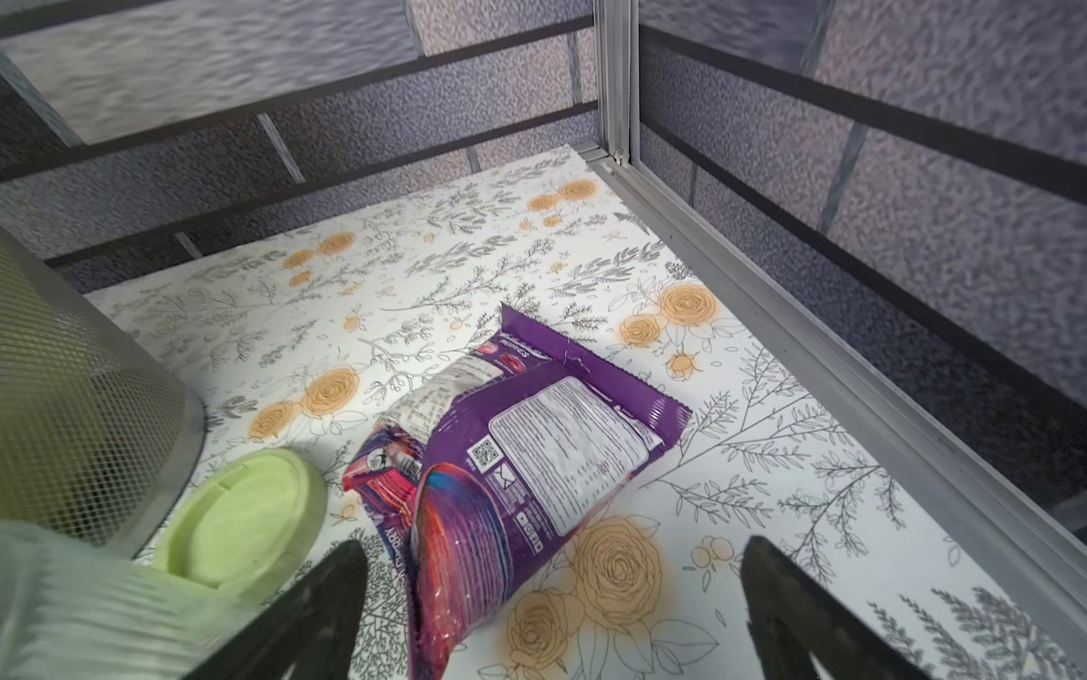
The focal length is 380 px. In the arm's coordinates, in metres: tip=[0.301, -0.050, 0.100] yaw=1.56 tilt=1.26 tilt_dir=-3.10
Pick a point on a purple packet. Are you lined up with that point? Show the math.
Purple packet: pixel (538, 445)
Spot straight below the gripper: (584, 637)
Offset right in the picture ≈ -0.014 m
Offset up in the picture ≈ 0.063 m
Picture right, in the arm's axes = (cos(yaw), sin(yaw)) = (cos(1.56), sin(1.56)) = (0.011, 1.000)
Picture up, in the arm's axes = (-sin(yaw), cos(yaw)) = (-1.000, 0.011)
Move = offset right × picture right + offset up × picture up = -0.014 × (0.011, 1.000) + 0.063 × (-1.000, 0.011) = (-0.063, -0.013) m
New position = tip + move = (0.301, -0.050) + (-0.063, -0.013) = (0.238, -0.063) m
Length of the move = √((-0.063)² + (-0.013)²) = 0.064 m
Lined up (within 0.02 m)? 0.064 ≥ 0.02, so no
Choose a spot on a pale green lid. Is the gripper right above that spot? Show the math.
Pale green lid: pixel (239, 536)
Spot straight below the gripper: (584, 637)
Offset right in the picture ≈ -0.178 m
Offset up in the picture ≈ 0.042 m
Picture right, in the arm's axes = (cos(yaw), sin(yaw)) = (cos(1.56), sin(1.56)) = (0.011, 1.000)
Picture up, in the arm's axes = (-sin(yaw), cos(yaw)) = (-1.000, 0.011)
Move = offset right × picture right + offset up × picture up = -0.178 × (0.011, 1.000) + 0.042 × (-1.000, 0.011) = (-0.044, -0.178) m
New position = tip + move = (0.301, -0.050) + (-0.044, -0.178) = (0.257, -0.228) m
Length of the move = √((-0.044)² + (-0.178)²) = 0.183 m
Lined up (within 0.02 m)? 0.183 ≥ 0.02, so no
